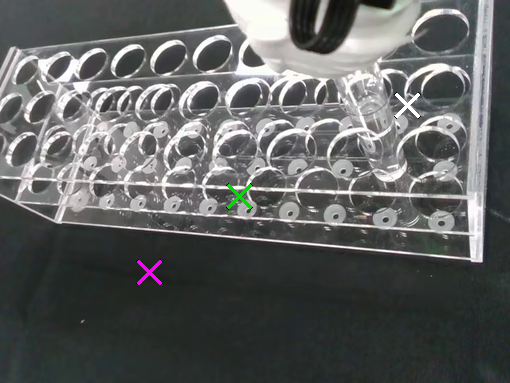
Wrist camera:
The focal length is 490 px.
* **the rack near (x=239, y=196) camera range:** 26.3cm
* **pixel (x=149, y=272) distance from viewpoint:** 26.9cm
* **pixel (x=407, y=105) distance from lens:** 24.0cm
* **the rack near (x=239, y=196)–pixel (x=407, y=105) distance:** 9.7cm
